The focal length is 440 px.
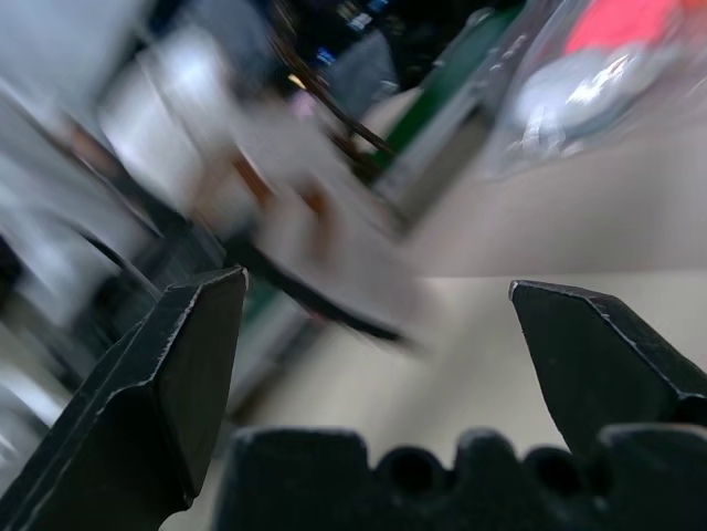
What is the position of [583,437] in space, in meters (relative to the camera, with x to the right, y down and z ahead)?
(0.041, 0.031, 0.076)

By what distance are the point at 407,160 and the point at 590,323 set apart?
1.224 feet

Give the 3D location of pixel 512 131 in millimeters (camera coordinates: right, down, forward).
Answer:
(153, -125, 408)

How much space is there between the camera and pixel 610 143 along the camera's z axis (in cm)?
34.5

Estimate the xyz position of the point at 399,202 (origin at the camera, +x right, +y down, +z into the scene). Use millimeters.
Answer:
(53, -64, 461)

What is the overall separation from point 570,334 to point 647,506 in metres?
0.04

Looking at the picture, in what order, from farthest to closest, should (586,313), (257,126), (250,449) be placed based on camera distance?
1. (257,126)
2. (586,313)
3. (250,449)

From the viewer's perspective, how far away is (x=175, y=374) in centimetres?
6.2

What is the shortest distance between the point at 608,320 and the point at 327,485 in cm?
5.3

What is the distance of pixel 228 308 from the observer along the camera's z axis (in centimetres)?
8.8

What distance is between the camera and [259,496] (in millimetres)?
44

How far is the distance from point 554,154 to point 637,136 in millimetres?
62

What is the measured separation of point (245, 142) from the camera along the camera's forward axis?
0.597ft

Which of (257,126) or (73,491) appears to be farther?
(257,126)

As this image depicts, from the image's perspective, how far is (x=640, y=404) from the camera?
0.06 m

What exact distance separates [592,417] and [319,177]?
17.9 cm

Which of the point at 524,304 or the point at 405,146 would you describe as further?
the point at 405,146

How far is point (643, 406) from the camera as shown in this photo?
0.208ft

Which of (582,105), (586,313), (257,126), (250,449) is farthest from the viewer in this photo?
(582,105)

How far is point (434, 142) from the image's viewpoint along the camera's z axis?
0.43m

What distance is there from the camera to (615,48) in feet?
1.16

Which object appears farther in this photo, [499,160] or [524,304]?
[499,160]

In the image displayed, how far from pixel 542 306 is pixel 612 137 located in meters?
0.32
